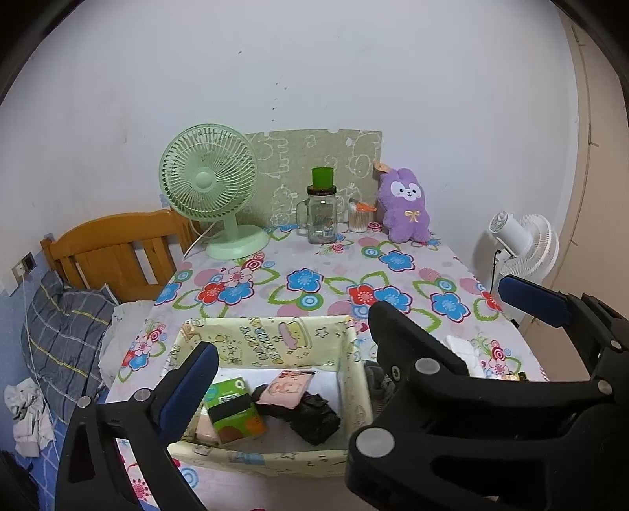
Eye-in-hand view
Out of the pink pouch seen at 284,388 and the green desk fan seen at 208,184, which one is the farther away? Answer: the green desk fan
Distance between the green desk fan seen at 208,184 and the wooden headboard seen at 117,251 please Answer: 59.3cm
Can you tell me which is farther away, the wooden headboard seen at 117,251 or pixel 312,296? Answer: the wooden headboard seen at 117,251
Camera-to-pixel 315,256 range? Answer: 56.2cm
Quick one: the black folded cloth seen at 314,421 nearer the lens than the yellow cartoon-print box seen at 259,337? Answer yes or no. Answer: yes
